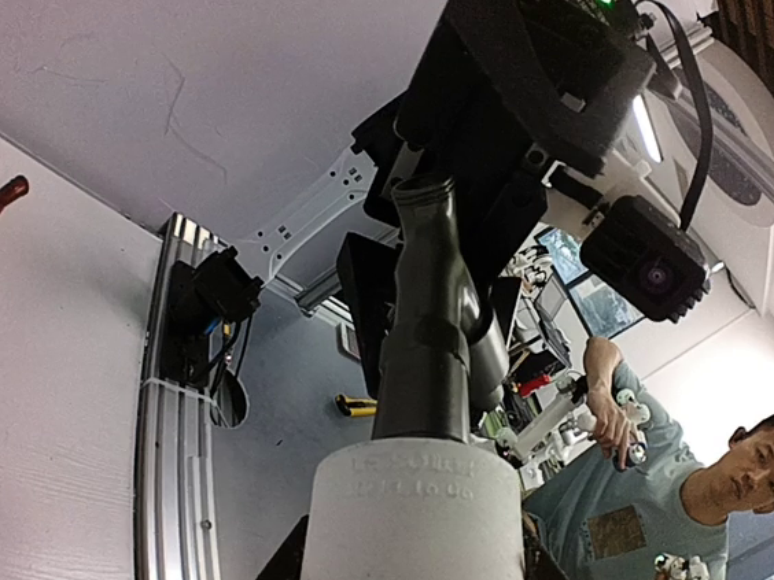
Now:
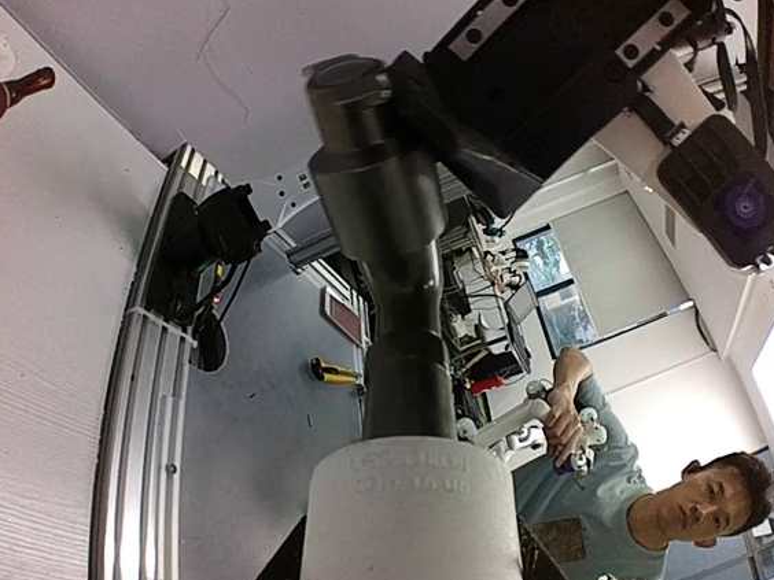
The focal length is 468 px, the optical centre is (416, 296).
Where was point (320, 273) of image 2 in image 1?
[333, 311]
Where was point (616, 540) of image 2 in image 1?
[674, 522]
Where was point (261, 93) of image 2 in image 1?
[234, 152]
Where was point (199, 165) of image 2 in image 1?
[193, 231]
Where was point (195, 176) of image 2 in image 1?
[190, 242]
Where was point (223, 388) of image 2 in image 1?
[248, 441]
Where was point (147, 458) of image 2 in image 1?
[181, 518]
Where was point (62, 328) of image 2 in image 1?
[83, 410]
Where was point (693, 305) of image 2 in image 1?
[724, 266]
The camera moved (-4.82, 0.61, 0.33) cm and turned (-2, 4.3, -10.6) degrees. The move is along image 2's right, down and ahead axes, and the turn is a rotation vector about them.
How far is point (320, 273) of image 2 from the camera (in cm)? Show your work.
Match in image 1: (333, 311)
Lens distortion: small
With the camera's turn undone = (333, 311) rotated by (2, -4.3, 10.6) degrees = (297, 276)
Parallax in x = 297 − 320 = -23 px
Pixels from centre = 297 − 416 = -119 px
Depth = (focal length × move right − pixels from centre × move ahead) / parallax = (468 × (-4.82) − (-119) × 0.33) / (-23) = (-2255.76 − (-39.27)) / (-23) = -2216.49 / (-23) = 96.4 cm
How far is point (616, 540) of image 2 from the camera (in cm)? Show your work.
Match in image 1: (674, 522)
Lens distortion: too large to triangulate
Estimated depth ≈ 88.5 cm
